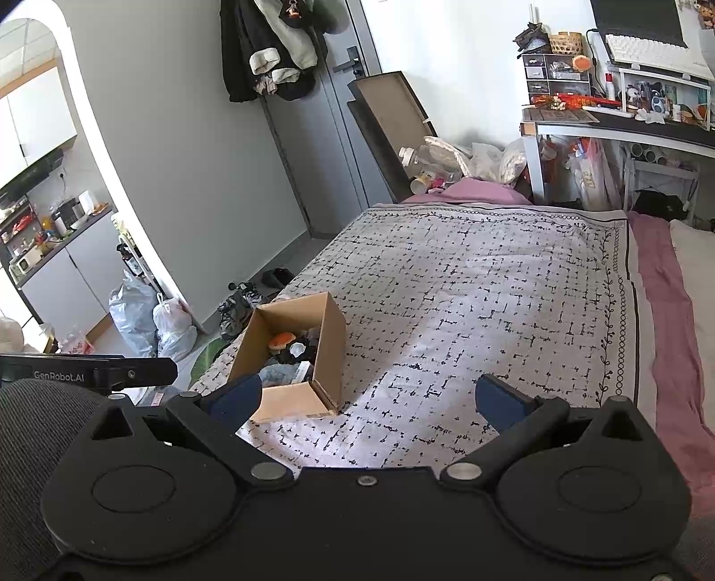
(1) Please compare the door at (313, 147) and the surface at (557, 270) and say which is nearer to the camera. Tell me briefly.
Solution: Looks like the surface at (557, 270).
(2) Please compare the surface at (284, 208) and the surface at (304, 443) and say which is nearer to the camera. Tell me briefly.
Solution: Looks like the surface at (304, 443).
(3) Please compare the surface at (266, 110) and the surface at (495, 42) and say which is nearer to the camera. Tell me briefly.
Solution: Looks like the surface at (495, 42).
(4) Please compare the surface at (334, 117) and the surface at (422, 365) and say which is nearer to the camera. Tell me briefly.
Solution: Looks like the surface at (422, 365).
